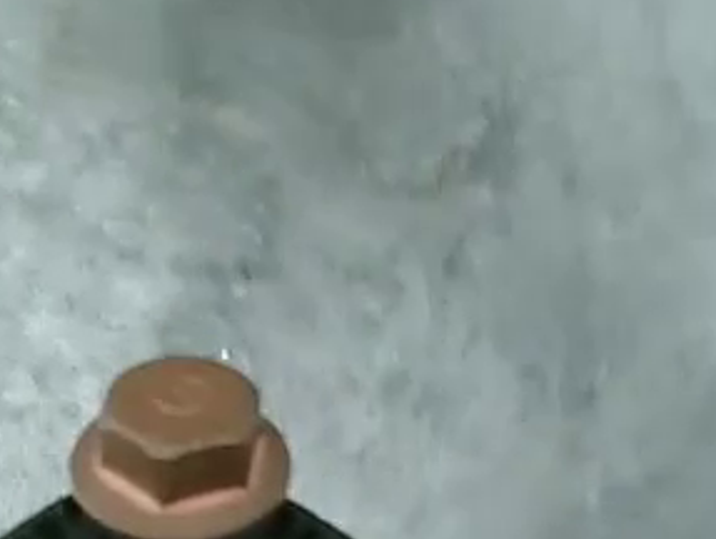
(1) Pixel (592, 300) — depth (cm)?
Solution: Estimated at 21.5 centimeters.
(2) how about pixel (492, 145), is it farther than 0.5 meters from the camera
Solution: No.
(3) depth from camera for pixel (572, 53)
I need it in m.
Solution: Maybe 0.208 meters.
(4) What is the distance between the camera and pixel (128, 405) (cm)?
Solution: Roughly 11.1 centimeters from the viewpoint.
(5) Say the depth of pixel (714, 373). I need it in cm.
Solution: It's roughly 21.6 centimeters from the lens.
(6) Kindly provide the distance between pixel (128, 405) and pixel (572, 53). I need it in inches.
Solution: approx 5.0 inches
